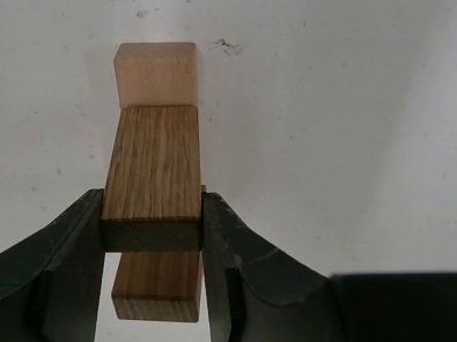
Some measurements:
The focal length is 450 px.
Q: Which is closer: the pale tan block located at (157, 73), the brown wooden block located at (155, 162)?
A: The brown wooden block, by the look of it.
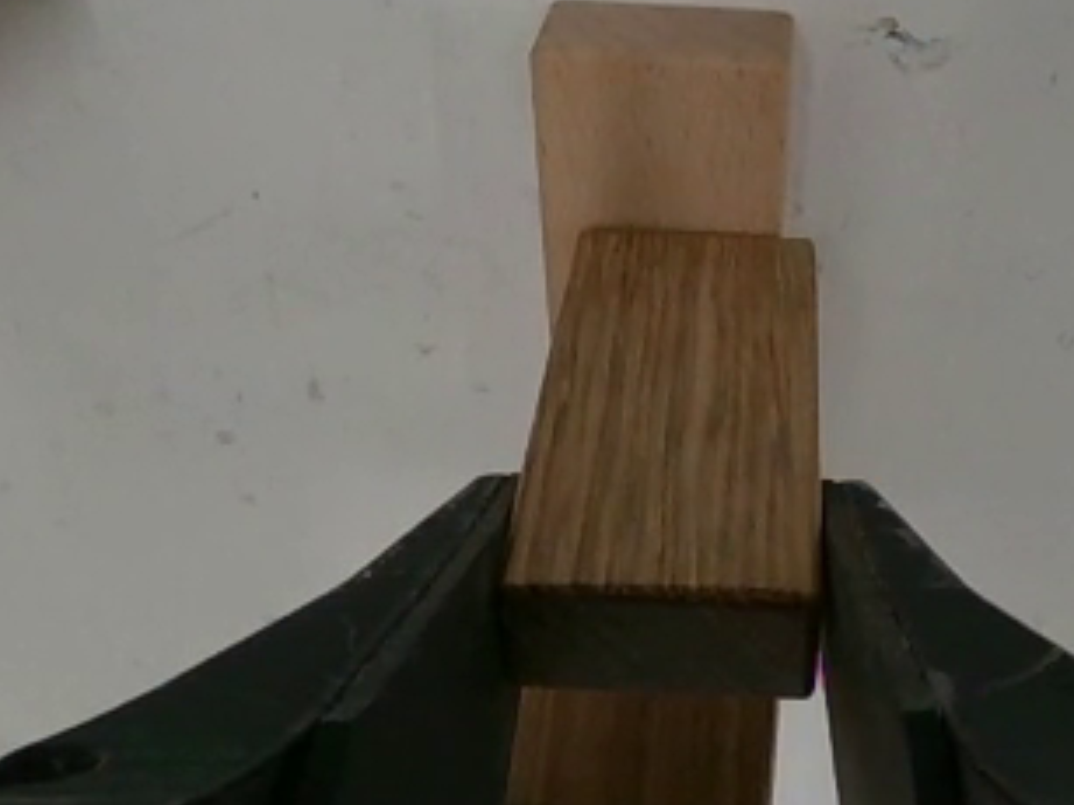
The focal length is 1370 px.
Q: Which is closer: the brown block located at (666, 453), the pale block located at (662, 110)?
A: The brown block, by the look of it.
